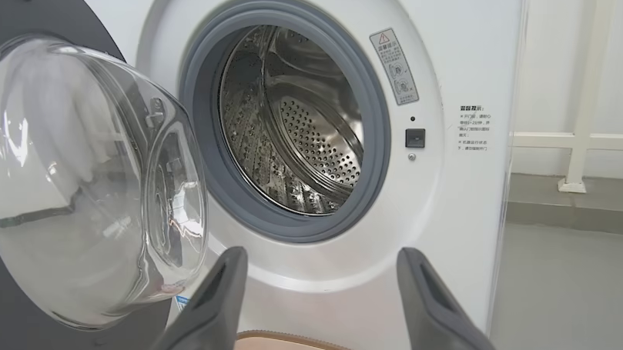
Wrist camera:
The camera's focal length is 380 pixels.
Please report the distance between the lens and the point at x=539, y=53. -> 122.8 cm
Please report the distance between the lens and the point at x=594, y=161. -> 124.9 cm
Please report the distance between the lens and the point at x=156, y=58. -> 59.7 cm
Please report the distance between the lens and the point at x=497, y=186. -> 41.0 cm
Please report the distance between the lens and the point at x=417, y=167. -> 46.3 cm
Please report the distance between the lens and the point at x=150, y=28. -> 57.2 cm
